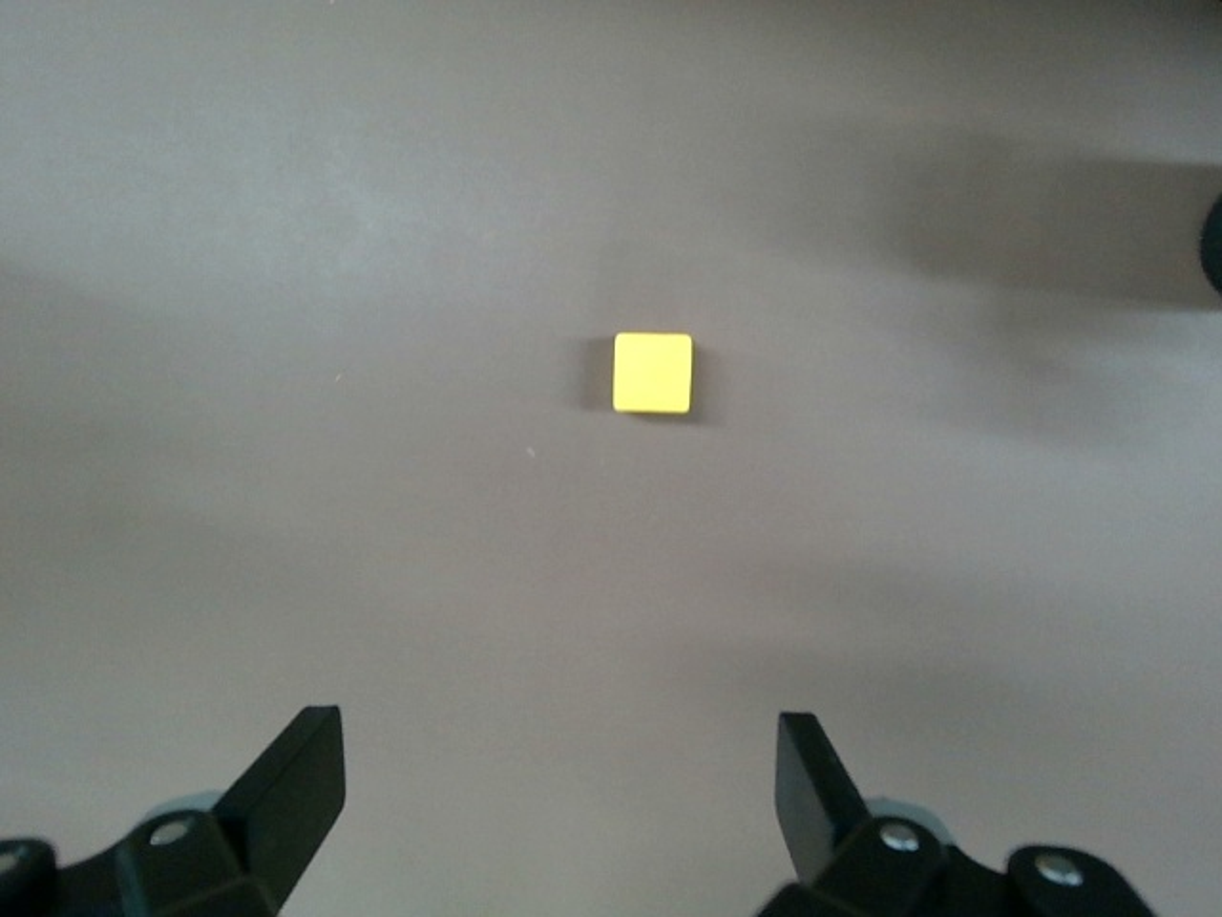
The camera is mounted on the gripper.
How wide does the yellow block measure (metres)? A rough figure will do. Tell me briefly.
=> 0.05 m wide.
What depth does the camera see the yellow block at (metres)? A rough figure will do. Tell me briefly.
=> 0.48 m or so.
